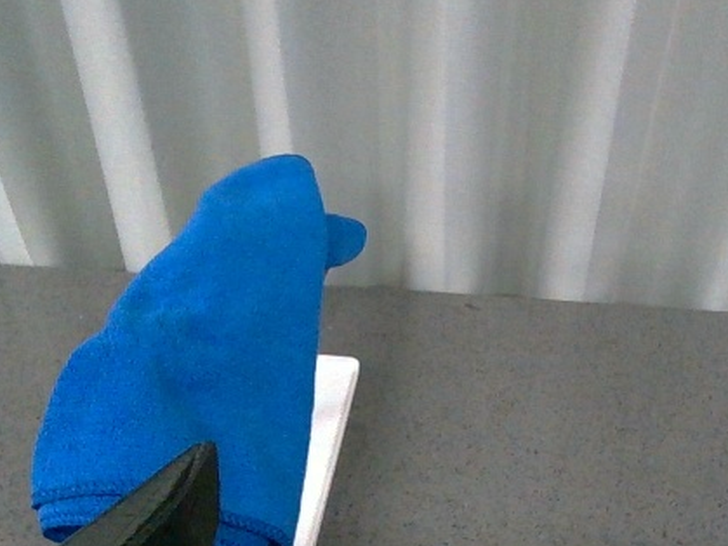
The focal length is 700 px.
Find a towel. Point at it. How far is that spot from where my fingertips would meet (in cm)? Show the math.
Where the fingertips would meet: at (494, 473), depth ≈ 10.2 cm
Towel: at (198, 369), depth ≈ 33.1 cm
Ahead = object depth - fingertip depth = 33.1 - 10.2 = 22.9 cm
Right of the fingertips ≈ -12.1 cm
Down from the fingertips ≈ -0.1 cm
Distance = √(ahead² + right² + down²) = √(22.9² + (-12.1)² + (-0.1)²) = 25.9 cm
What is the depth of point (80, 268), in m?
0.73
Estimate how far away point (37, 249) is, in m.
0.71
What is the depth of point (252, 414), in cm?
33.5
